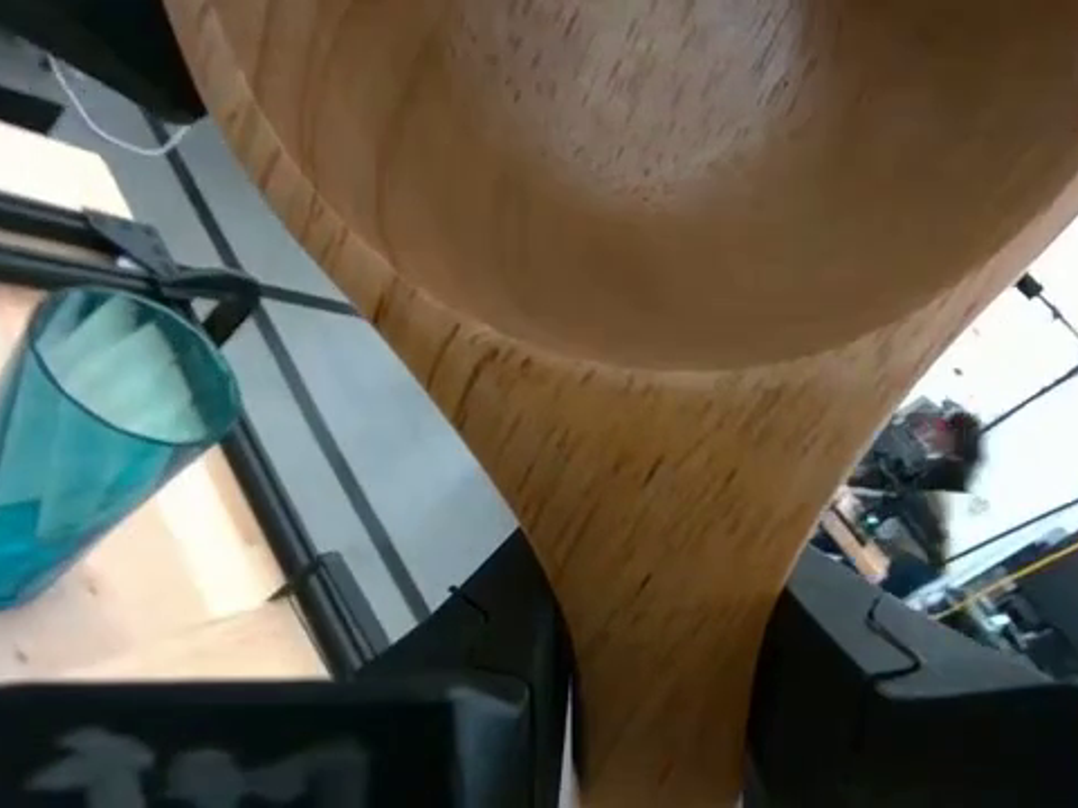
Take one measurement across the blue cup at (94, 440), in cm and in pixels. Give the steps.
Actual size ≈ 16.8 cm
Endpoints: (6, 606), (165, 307)
Apparent size = √((165 − 6)² + (606 − 307)²) = 339 px
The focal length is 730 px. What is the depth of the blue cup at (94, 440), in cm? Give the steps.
Depth = focal length × actual size ÷ apparent size = 730 × 16.8 ÷ 339 = 36.2 cm
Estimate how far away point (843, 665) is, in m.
0.06
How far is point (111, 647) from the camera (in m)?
0.39
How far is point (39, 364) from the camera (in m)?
0.29
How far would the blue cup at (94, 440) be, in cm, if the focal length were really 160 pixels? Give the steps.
Depth = focal length × actual size ÷ apparent size = 160 × 16.8 ÷ 339 = 7.9 cm
